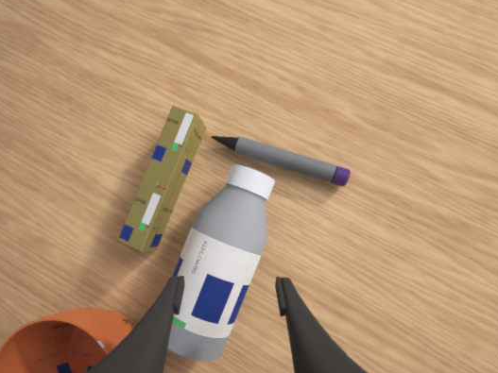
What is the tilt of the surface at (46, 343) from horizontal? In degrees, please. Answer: 77°.
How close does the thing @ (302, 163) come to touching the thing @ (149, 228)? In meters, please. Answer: 0.007 meters.
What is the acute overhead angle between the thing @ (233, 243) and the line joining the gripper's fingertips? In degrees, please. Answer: 68°.
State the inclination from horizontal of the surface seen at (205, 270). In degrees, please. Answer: 5°.
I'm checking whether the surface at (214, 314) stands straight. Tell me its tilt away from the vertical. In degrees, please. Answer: 59°.
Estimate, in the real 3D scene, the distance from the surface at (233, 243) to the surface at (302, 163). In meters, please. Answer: 0.077 meters.
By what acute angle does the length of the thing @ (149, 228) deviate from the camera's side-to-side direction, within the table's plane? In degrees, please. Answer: 68°.
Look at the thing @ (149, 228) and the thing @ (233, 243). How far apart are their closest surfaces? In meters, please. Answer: 0.025 meters.
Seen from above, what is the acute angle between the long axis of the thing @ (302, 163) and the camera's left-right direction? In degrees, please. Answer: 19°.
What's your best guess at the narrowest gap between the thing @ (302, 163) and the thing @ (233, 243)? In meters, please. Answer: 0.013 meters.
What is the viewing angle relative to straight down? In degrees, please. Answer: 10°.
